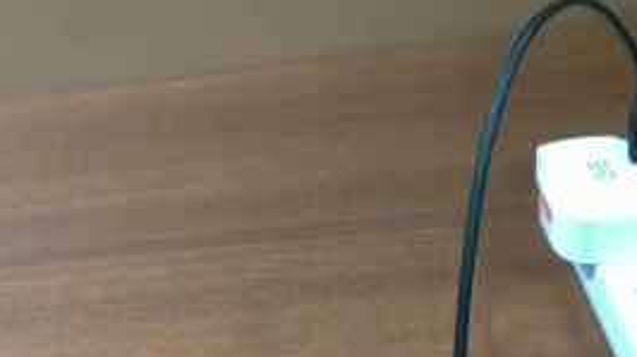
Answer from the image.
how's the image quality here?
Soft and slightly blurry
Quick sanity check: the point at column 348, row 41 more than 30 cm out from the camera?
Yes.
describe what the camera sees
A brown wood-grain surface with a black cable arching over it and a white rounded device at the right edge, against a plain greyish-beige background at the top.
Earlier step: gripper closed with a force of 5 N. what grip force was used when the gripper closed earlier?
5 N
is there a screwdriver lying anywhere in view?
No, there's no screwdriver in view.
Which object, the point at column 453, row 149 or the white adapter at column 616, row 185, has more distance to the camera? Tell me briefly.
The point at column 453, row 149 is farther.
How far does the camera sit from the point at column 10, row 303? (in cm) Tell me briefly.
The camera is 41.6 cm from the point at column 10, row 303.
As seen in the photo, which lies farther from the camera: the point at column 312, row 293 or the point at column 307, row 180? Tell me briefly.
the point at column 307, row 180
